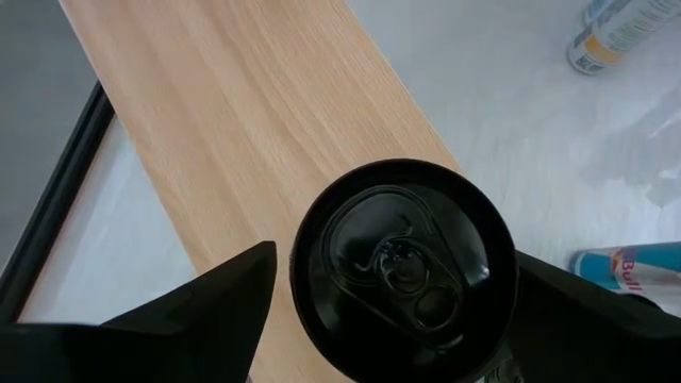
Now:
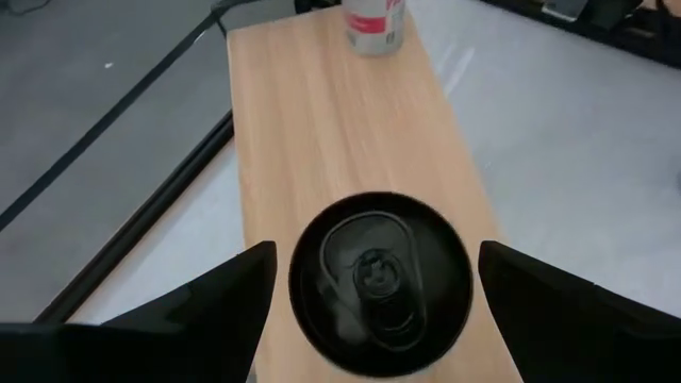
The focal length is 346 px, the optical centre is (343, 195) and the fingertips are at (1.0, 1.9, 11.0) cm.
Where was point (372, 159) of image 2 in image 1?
[299, 109]
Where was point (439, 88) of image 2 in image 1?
[347, 9]
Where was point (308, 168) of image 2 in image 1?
[229, 140]
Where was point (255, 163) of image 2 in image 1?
[159, 145]
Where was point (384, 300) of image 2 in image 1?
[418, 296]
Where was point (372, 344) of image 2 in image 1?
[418, 347]
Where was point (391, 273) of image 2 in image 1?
[419, 262]
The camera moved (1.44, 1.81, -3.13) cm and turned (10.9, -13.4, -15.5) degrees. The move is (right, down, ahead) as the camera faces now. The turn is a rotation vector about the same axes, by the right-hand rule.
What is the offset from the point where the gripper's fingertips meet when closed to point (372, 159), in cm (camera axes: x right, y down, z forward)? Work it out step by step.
Match in image 1: (299, 109)
Lens distortion: small
Without the rotation = (299, 109) rotated by (-10.9, 13.4, 15.5) degrees = (395, 178)
Parallax in x = 395 - 372 = 23 px
Pixels from centre = 395 - 343 = 52 px
Depth = (focal length * move right - pixels from centre * move ahead) / parallax = (346 * 1.44 - 52 * (-3.13)) / 23 = (498.24 - (-162.76)) / 23 = 661 / 23 = 28.7 cm
Right of the camera = (x - centre x) * depth / focal length = (372 - 343) * 28.7 / 346 = 2.4 cm
Down from the camera = (y - centre y) * depth / focal length = (159 - 195) * 28.7 / 346 = -3.0 cm
From the fingertips = (right, down, depth) - fingertips = (2.4, -3.0, 28.7) - (1.0, 1.9, 11.0) = (1.4, -4.9, 17.7) cm
Would the fingertips close on that exact spot? no
